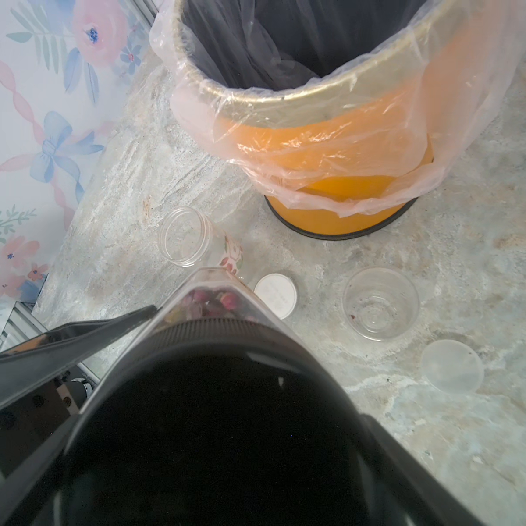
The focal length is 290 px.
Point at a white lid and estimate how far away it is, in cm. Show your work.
Pixel: (275, 289)
Edge pixels: (263, 276), (293, 308)
Span in pixels = sqrt((293 - 263)^2 + (308 - 276)^2) = 44 px
Physical span ≈ 6.3 cm
Depth = focal length * physical span / span in pixels = 290 * 6.3 / 44 = 41.5 cm
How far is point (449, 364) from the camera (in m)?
0.338
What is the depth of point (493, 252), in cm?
34.4
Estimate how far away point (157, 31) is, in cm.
26.7
